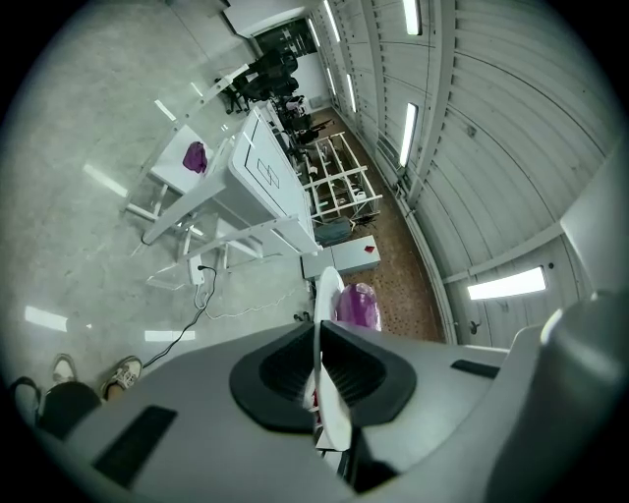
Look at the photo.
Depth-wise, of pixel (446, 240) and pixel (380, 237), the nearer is pixel (446, 240).
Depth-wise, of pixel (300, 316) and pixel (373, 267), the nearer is pixel (300, 316).
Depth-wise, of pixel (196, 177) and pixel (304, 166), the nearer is pixel (196, 177).
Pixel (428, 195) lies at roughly 7.8 ft from the camera.
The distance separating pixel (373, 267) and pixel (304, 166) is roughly 11.3 ft.
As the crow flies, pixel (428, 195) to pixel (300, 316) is 10.6 ft.
